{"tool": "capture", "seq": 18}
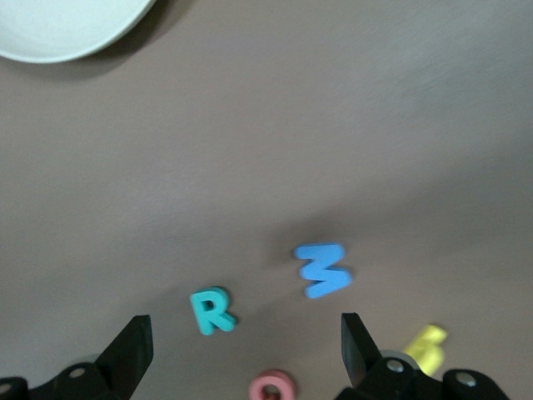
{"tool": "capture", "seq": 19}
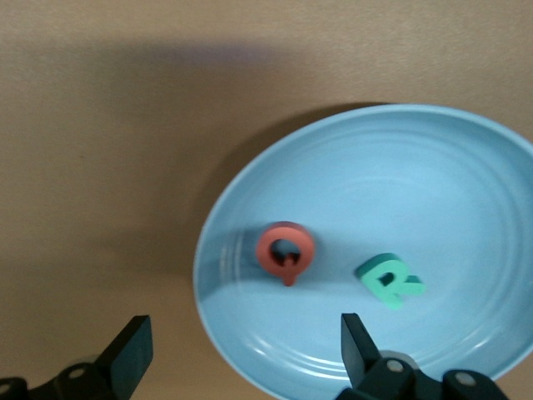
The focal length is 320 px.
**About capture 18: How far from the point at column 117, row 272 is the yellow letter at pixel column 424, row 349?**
They're about 0.234 metres apart.

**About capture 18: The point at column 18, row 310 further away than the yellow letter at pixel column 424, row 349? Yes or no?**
yes

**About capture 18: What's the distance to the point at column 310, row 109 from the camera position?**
Roughly 0.215 metres.

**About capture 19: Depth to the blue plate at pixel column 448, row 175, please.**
Its depth is about 0.163 metres.

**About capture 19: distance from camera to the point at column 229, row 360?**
Somewhere near 0.194 metres.

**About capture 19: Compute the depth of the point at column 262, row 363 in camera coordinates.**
Roughly 0.206 metres.

